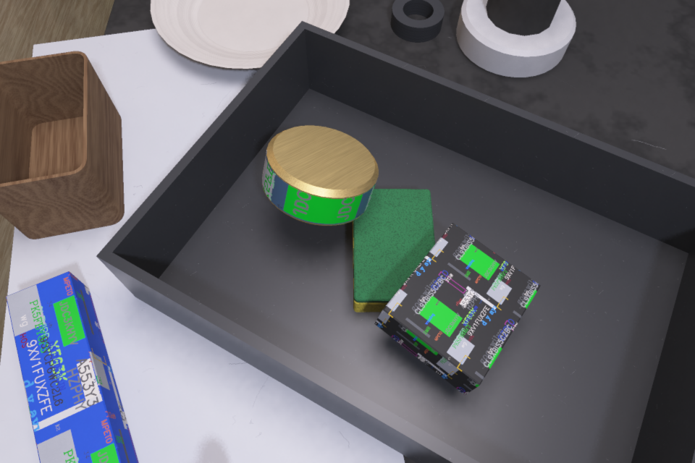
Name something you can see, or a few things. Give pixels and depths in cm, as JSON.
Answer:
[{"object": "box", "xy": [458, 308], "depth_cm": 34.8}, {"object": "bin", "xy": [57, 147], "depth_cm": 47.5}]

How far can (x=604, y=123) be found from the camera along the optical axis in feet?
1.64

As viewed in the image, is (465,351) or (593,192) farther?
(593,192)

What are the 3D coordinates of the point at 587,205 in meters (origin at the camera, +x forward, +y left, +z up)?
(0.446, -0.205, 0.023)

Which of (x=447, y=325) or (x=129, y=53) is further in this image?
(x=129, y=53)

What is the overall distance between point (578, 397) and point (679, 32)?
0.42 meters

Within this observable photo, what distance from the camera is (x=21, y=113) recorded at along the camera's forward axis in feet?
1.53

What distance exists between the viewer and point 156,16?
529 millimetres

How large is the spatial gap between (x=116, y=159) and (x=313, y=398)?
0.881ft

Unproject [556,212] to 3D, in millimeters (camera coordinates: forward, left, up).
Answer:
(448, -179, 16)

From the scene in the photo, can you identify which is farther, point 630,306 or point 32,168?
point 32,168

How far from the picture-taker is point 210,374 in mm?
383

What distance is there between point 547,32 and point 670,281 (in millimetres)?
257

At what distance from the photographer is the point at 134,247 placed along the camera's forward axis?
0.37 meters

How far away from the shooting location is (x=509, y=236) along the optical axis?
0.44 metres

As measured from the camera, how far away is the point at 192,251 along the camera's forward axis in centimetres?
42.7

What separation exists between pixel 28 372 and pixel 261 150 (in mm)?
251

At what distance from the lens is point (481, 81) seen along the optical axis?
1.717 ft
